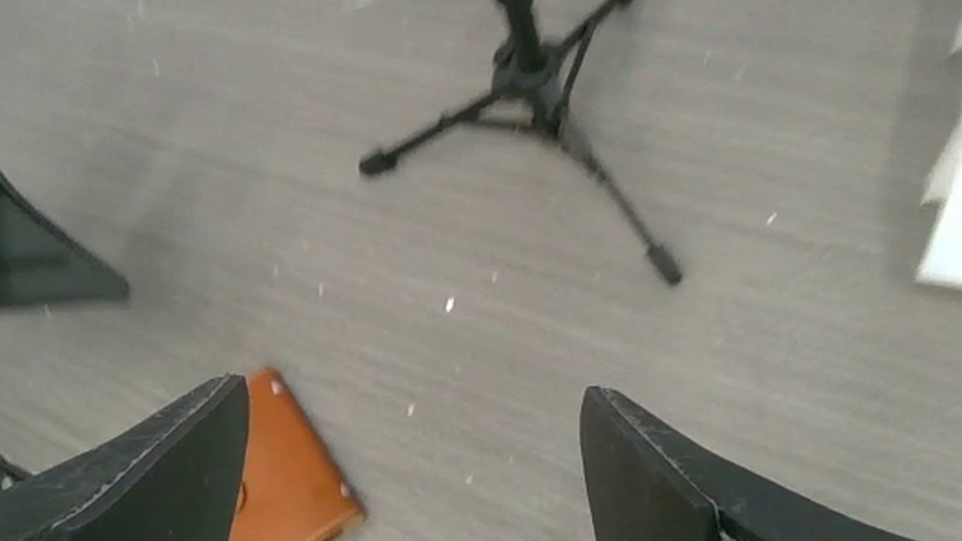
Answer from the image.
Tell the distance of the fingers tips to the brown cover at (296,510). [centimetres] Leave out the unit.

27.3

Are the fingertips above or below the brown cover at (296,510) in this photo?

above

